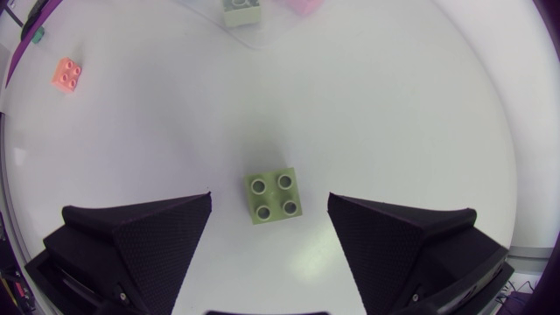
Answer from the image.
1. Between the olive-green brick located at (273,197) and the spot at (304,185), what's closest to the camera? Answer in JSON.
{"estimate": "olive-green brick located at (273,197)"}
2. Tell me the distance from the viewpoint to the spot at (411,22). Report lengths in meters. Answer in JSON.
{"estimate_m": 0.192}
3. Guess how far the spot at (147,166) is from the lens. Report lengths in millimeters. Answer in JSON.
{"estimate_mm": 131}
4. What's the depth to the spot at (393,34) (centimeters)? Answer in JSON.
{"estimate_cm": 17.9}
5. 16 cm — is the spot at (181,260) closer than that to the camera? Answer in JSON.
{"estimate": true}
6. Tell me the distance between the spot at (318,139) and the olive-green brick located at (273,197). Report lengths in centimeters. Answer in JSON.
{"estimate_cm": 5.8}
